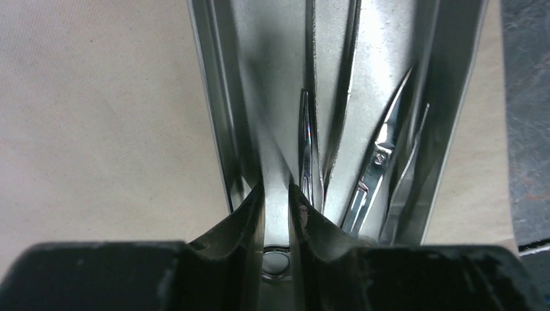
The camera sees the spot at pixel column 271, row 89 at a depth of 5 in.
The estimated depth of the spot at pixel column 38, row 171 from the camera is 6 in.
The estimated depth of the spot at pixel column 436, row 159 from the camera is 5 in.
The straight-line distance between the spot at pixel column 460, row 223 and the spot at pixel column 436, row 159 is 2 in.
